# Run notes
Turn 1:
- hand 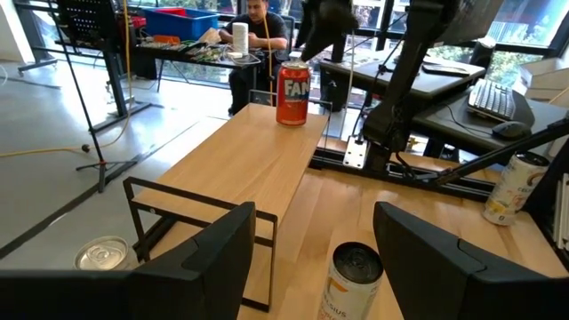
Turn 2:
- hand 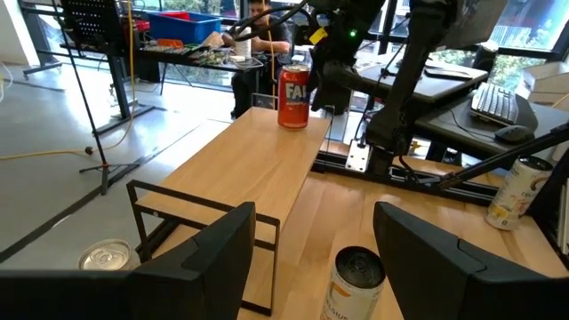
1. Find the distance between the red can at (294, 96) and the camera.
57.3 centimetres
